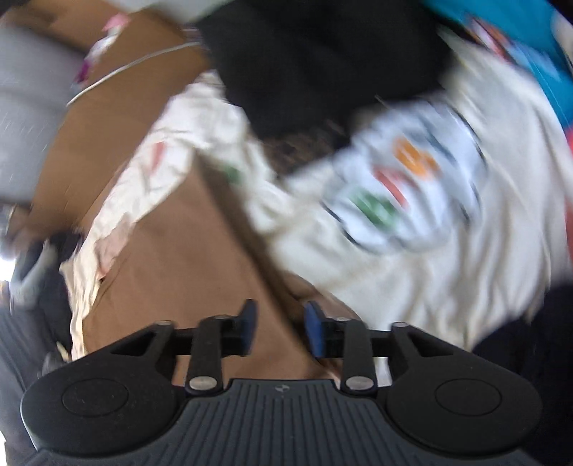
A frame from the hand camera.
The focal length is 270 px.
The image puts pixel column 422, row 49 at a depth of 18.8 cm.
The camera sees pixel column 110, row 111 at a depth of 45.3 cm.
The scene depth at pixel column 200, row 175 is 34.8 cm.
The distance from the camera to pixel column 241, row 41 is 21.6 cm.
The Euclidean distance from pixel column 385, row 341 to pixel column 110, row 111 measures 65.8 cm.
